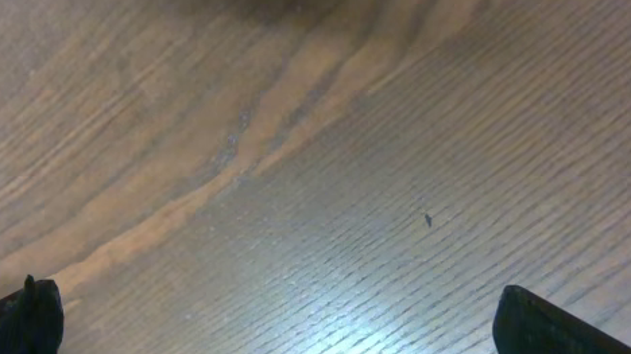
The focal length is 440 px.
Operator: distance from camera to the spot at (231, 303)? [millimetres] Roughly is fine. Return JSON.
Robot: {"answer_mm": 254}
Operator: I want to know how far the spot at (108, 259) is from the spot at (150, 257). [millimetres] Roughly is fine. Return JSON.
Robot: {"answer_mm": 28}
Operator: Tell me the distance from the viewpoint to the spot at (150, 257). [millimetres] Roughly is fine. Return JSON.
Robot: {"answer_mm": 257}
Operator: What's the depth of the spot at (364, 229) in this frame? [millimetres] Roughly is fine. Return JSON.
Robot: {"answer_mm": 242}
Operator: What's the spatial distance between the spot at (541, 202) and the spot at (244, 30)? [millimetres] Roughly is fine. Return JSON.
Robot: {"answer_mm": 180}
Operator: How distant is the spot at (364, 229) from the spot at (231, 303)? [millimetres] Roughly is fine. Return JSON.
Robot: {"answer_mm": 89}
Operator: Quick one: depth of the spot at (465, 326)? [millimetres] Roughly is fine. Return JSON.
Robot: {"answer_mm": 241}
